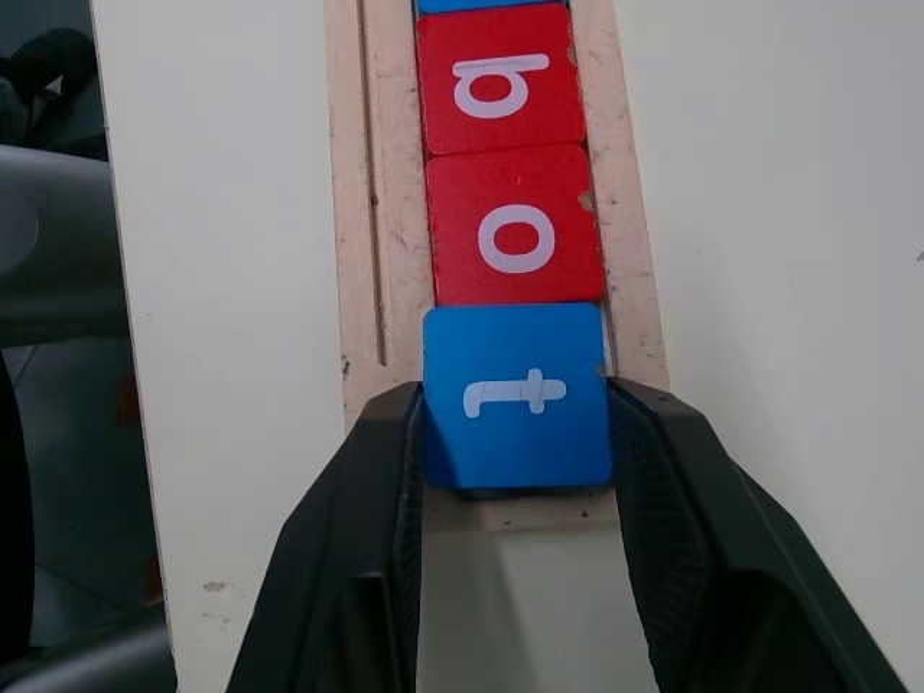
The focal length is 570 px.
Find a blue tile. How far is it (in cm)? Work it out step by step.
Position in the image: (514, 386)
Endpoints: (513, 307), (519, 487)
Size in pixels = √((519 - 513)² + (487 - 307)²) = 180 px
Real size ≈ 3.0 cm
Distance = focal length · real size / size in pixels = 570 · 3.0 / 180 = 9.5 cm
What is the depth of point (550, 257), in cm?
10.3
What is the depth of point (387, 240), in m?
0.109
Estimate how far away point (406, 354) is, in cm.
10.7
